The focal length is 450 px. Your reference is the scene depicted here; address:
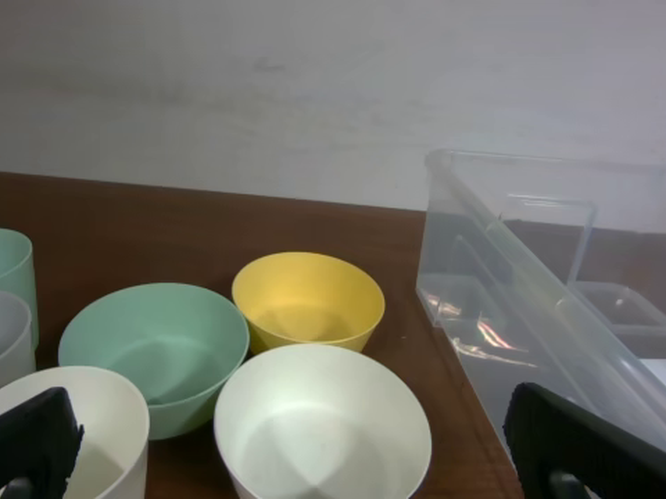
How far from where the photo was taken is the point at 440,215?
15.03 inches

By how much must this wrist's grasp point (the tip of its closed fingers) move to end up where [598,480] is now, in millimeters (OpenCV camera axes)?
(50, 2, -22)

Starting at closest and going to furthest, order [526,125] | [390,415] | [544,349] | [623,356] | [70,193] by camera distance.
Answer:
[623,356], [544,349], [390,415], [70,193], [526,125]

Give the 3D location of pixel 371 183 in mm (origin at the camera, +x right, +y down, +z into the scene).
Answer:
(50, -90, 621)

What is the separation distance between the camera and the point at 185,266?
17.54 inches

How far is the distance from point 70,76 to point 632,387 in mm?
620

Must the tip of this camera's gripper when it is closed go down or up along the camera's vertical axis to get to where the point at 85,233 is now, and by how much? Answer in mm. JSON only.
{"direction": "up", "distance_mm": 52}

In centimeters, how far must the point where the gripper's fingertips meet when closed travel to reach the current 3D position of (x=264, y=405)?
19.8

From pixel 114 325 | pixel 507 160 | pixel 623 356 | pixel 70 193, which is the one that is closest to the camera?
pixel 623 356

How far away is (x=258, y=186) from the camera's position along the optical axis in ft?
2.01

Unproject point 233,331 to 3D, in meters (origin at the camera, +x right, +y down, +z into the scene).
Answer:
(-0.070, 0.058, 0.310)

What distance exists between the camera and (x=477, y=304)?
0.33m

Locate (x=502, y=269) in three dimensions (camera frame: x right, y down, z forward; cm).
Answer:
(10.3, 1.2, 28.2)

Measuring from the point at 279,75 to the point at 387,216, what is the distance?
0.746 ft

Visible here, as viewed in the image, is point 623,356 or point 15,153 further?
point 15,153

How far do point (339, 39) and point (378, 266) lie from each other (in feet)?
0.89

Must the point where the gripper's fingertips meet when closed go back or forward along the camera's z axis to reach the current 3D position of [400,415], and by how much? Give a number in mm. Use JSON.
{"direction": "forward", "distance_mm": 175}

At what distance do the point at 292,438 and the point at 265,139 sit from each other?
40.5 cm

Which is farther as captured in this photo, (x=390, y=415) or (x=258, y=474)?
(x=390, y=415)

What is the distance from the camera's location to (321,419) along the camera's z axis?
0.964 feet

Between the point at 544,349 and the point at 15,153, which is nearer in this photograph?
the point at 544,349

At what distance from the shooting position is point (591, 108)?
589mm

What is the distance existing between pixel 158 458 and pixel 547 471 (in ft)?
0.80

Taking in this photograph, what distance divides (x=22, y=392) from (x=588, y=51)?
64.6cm

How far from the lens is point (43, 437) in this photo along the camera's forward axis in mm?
79

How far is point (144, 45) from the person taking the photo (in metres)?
0.52

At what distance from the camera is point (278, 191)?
61.8 centimetres
